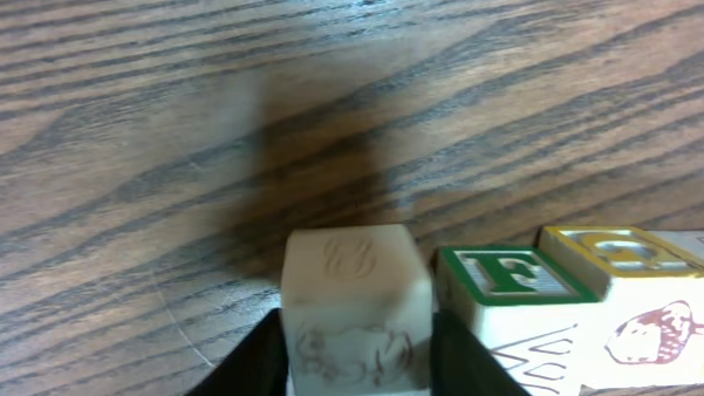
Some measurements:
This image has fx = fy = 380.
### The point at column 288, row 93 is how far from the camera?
92 mm

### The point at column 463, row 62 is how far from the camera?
93 mm

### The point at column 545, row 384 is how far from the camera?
88 mm

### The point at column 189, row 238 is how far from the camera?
101 mm

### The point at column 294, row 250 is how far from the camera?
91 mm

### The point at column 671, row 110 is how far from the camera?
101 mm

